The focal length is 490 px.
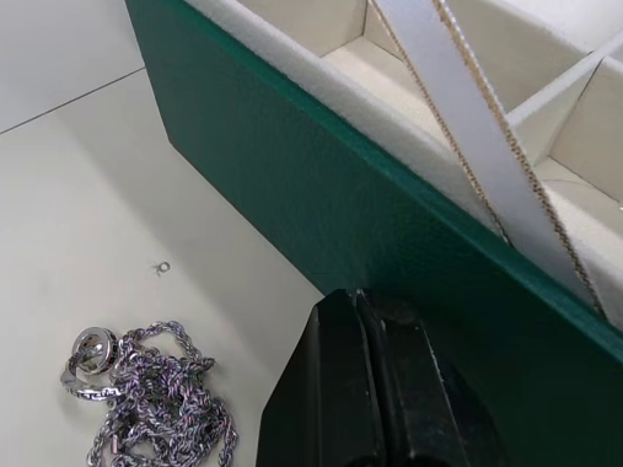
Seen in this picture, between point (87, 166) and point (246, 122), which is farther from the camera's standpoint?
point (87, 166)

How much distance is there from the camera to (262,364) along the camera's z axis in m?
0.116

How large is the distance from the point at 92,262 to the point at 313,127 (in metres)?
0.081

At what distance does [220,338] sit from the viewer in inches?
4.71

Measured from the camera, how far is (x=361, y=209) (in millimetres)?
85

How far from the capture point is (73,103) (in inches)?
6.63

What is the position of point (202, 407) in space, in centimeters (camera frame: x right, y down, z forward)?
(-2.5, 3.9, 10.7)

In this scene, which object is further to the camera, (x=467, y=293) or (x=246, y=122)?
(x=246, y=122)

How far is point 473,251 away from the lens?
68 mm

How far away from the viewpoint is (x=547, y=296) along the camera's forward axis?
0.063 m

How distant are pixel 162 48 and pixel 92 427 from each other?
0.089 meters

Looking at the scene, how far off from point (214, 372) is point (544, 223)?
0.271 ft

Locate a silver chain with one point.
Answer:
(146, 408)

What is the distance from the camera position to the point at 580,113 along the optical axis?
134mm

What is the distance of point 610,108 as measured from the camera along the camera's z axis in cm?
12.6

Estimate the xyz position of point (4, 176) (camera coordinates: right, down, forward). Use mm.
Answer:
(-94, -17, 149)

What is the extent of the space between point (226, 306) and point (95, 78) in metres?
0.106
